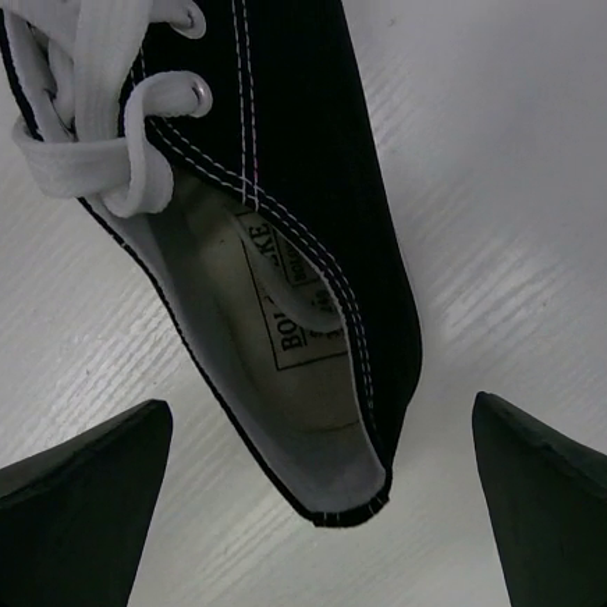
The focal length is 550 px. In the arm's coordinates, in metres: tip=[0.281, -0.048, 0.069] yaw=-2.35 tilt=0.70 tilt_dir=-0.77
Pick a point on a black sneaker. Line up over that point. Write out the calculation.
Black sneaker: pixel (223, 159)
Going straight down, the gripper lands at: (320, 409)
Gap right in the picture ≈ -0.018 m
Gap up in the picture ≈ 0.062 m
Picture right, in the arm's axes = (cos(yaw), sin(yaw)) = (cos(-2.35), sin(-2.35)) = (-0.703, -0.711)
Picture up, in the arm's axes = (-sin(yaw), cos(yaw)) = (0.711, -0.703)
Move = gap right × picture right + gap up × picture up = -0.018 × (-0.703, -0.711) + 0.062 × (0.711, -0.703) = (0.057, -0.031) m
New position = tip + move = (0.281, -0.048) + (0.057, -0.031) = (0.338, -0.079) m
Length of the move = √(0.057² + (-0.031)²) = 0.065 m
Lined up already (within 0.02 m)? 0.065 ≥ 0.02, so no
